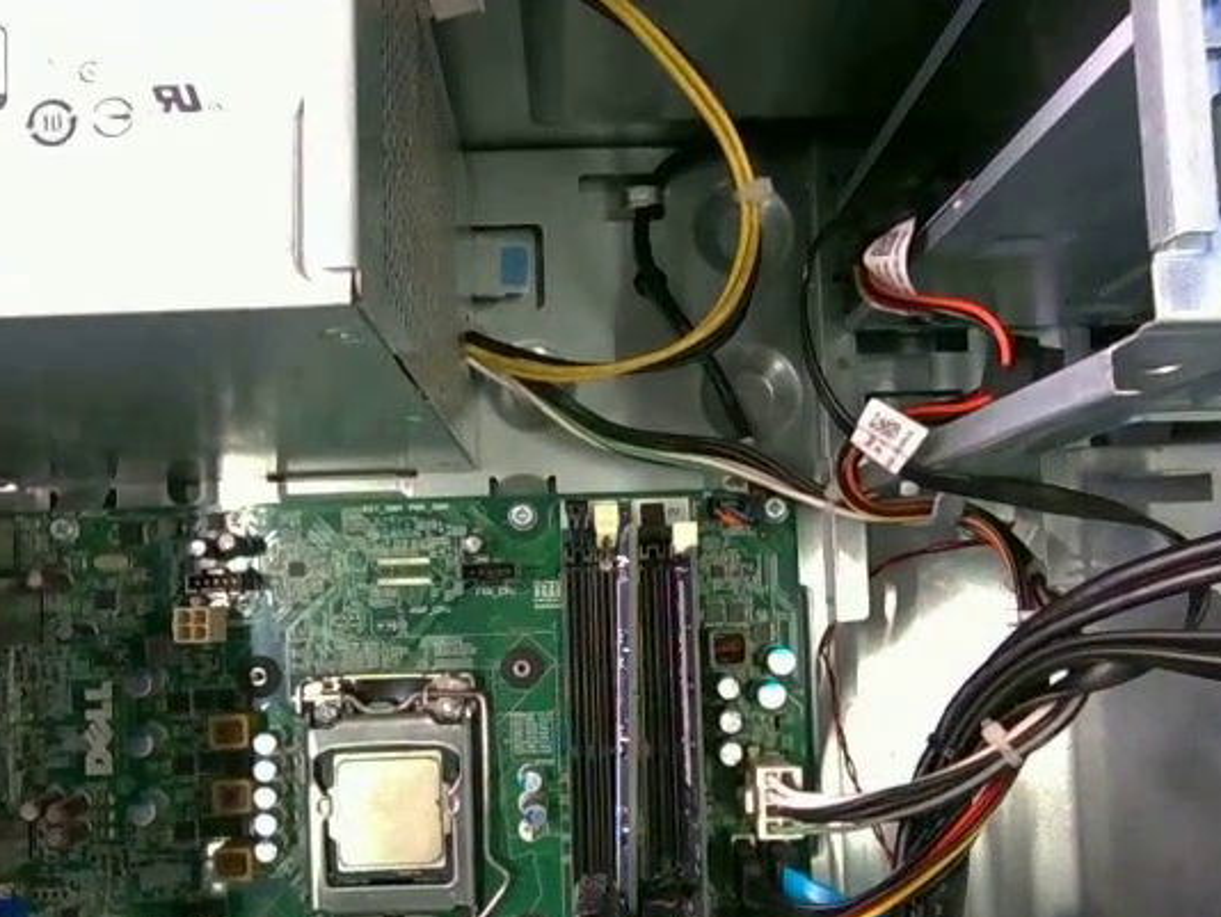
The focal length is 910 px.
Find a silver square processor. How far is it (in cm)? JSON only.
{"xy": [387, 822], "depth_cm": 25.1}
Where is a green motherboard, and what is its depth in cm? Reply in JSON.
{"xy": [145, 742], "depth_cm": 25.5}
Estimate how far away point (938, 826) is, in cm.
20.9
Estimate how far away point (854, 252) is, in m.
0.227
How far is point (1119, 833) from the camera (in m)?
0.276
